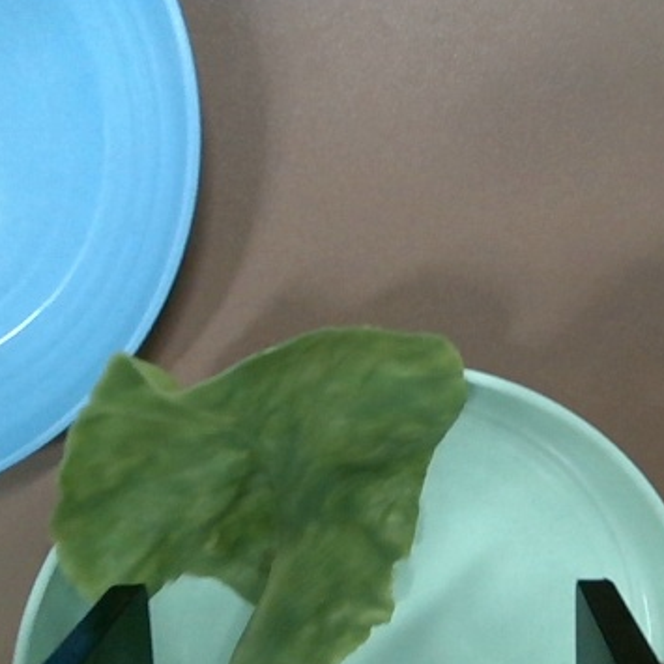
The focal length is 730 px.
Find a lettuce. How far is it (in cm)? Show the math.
Pixel: (268, 477)
Opposite edges: (66, 447), (395, 560)
Apparent size = sqrt((395 - 66)**2 + (560 - 447)**2) = 348 px
Physical size ~ 9.1 cm
Depth = focal length * physical size / apparent size = 730 * 9.1 / 348 = 19.1 cm
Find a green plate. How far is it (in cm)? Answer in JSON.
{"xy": [534, 505], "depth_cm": 21.2}
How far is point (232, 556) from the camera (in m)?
0.198
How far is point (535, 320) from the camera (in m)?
0.219
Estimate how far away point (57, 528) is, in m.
0.168
